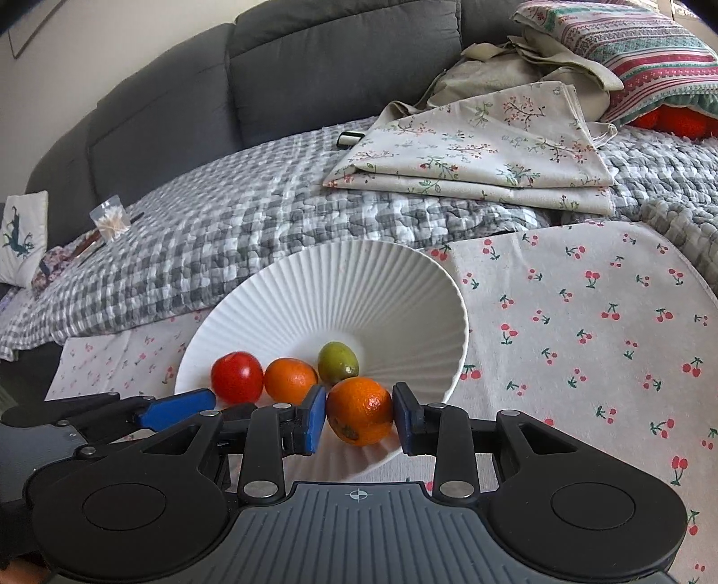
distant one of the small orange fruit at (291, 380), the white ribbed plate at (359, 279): The white ribbed plate
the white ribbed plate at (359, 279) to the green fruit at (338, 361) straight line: 8.4 centimeters
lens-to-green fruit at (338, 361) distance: 21.8 centimeters
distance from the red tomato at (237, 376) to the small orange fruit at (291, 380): 3.5 centimeters
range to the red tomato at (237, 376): 20.1 centimeters
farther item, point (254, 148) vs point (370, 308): Point (254, 148)
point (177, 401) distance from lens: 17.7 centimeters
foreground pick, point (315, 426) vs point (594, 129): Point (315, 426)
